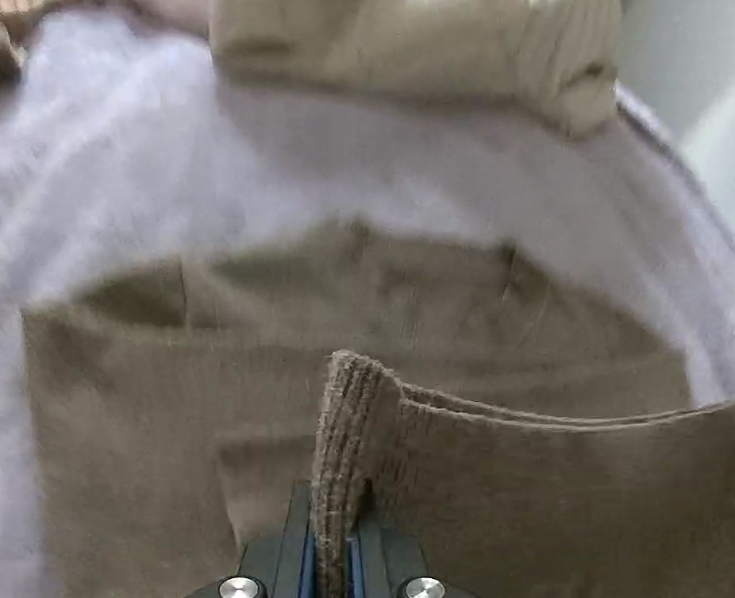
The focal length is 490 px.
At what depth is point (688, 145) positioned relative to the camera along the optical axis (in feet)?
3.921

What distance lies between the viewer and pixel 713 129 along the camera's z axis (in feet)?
3.597

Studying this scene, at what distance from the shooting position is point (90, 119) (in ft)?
0.982

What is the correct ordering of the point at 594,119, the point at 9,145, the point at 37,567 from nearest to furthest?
the point at 37,567 → the point at 9,145 → the point at 594,119

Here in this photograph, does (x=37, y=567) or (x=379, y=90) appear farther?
(x=379, y=90)

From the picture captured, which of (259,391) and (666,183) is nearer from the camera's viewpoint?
(259,391)

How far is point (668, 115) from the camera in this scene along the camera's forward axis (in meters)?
1.276

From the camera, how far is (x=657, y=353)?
1.232ft

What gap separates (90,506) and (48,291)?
0.123m

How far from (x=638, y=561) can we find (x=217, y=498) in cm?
19.5

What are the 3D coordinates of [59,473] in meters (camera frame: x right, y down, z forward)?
(-0.134, 0.073, 0.171)

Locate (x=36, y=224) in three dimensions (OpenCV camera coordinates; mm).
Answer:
(-197, -51, 242)

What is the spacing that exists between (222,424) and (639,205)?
50.4 centimetres

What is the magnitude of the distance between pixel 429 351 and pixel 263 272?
0.106 meters

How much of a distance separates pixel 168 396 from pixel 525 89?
1.467ft

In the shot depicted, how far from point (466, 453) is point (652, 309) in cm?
37.0

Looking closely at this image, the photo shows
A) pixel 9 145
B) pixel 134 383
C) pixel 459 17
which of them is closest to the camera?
pixel 134 383

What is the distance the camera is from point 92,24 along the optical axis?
367 mm

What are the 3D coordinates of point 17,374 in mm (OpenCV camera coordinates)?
(-175, 33, 197)

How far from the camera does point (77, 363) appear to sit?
8.03 inches

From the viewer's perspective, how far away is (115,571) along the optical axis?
15.7 cm

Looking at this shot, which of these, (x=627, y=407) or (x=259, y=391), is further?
(x=627, y=407)

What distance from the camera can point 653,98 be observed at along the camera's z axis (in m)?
1.337
